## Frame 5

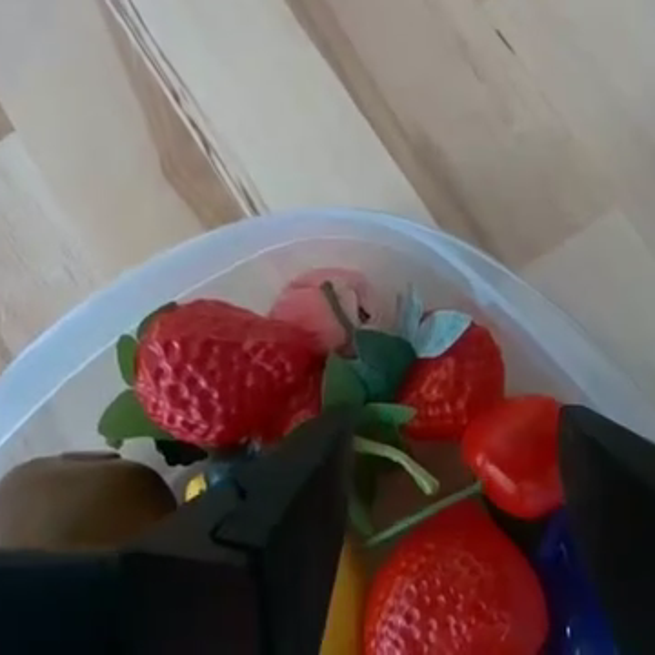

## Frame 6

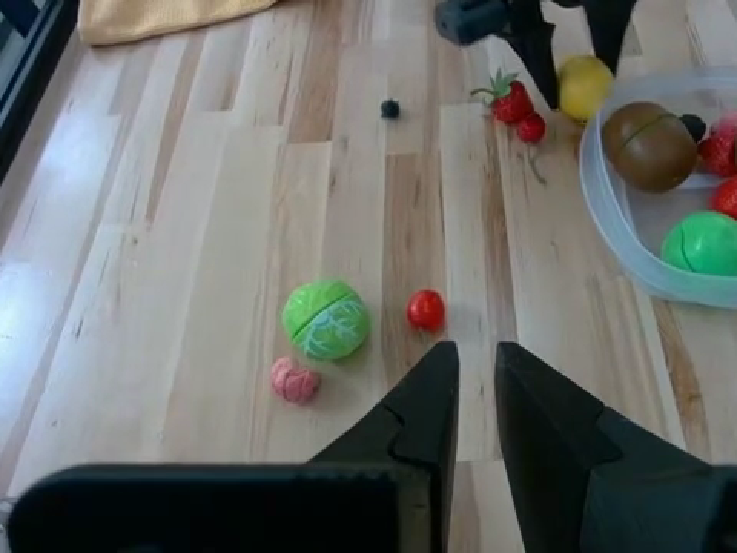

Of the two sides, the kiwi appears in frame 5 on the left.
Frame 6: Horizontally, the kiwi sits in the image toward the right.
